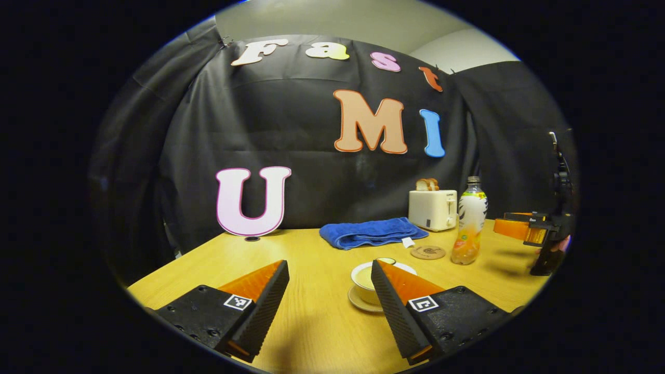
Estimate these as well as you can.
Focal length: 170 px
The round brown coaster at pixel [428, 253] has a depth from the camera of 351 millimetres.
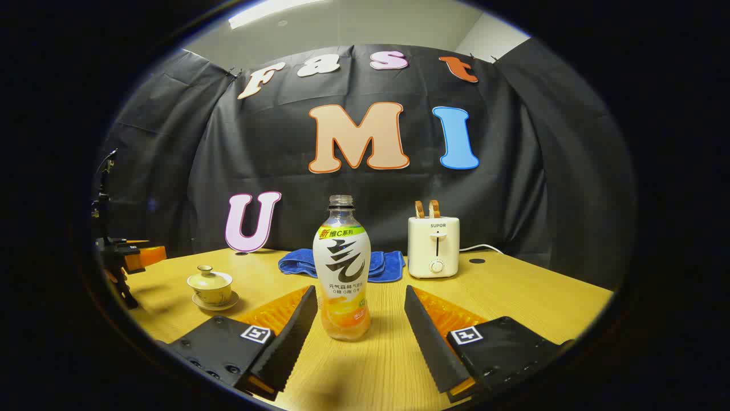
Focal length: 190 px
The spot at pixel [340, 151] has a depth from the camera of 684 millimetres.
